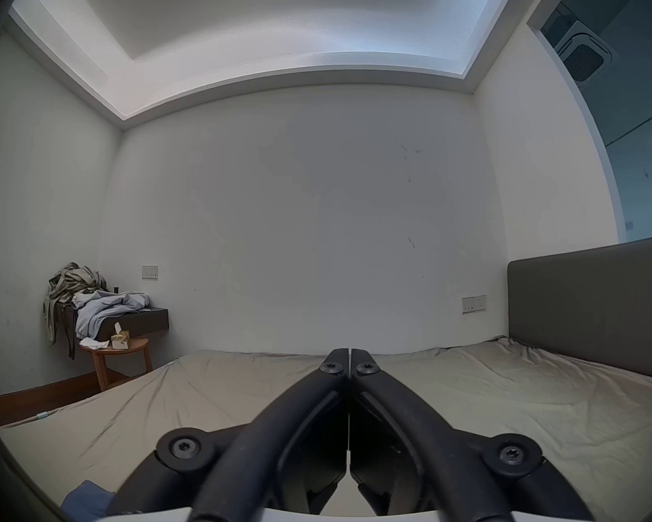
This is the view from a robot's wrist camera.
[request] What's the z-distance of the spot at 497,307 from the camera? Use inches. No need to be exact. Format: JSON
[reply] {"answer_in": 49}
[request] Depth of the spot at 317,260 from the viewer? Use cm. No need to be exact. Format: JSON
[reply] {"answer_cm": 138}
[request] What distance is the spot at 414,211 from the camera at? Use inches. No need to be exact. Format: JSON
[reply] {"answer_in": 53}
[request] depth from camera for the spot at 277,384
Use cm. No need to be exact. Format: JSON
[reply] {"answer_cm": 97}
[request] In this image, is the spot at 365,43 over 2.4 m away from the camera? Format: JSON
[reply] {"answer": false}
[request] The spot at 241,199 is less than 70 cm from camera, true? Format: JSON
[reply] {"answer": false}
